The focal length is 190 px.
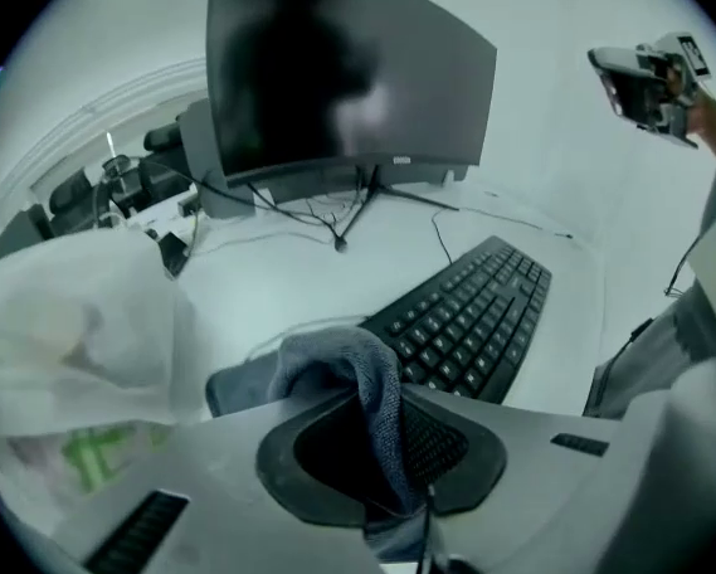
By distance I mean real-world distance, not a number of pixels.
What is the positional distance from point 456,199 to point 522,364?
50.1cm

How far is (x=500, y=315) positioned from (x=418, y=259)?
0.455 ft

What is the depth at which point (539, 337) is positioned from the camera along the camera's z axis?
0.17 meters

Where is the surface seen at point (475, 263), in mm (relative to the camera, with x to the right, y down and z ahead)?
(162, -33, 235)

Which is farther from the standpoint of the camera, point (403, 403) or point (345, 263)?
point (345, 263)

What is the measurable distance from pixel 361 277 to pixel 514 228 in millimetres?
443

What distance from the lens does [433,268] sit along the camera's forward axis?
0.26 metres

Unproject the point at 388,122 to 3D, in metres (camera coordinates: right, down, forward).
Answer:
(0.048, -0.285, 0.267)

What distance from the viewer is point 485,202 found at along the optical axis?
1.695ft

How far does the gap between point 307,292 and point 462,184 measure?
774 millimetres

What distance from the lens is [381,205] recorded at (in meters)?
0.41

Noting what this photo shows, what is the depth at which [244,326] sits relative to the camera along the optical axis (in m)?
0.19

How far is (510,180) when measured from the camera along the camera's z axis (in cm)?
60.2

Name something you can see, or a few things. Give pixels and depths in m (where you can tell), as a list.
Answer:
- cloth (359, 377)
- keyboard (476, 316): 0.172 m

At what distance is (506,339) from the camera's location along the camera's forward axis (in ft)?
0.50

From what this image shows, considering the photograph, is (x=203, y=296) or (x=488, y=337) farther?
(x=203, y=296)

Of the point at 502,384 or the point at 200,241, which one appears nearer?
the point at 502,384

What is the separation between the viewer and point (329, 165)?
0.27 m
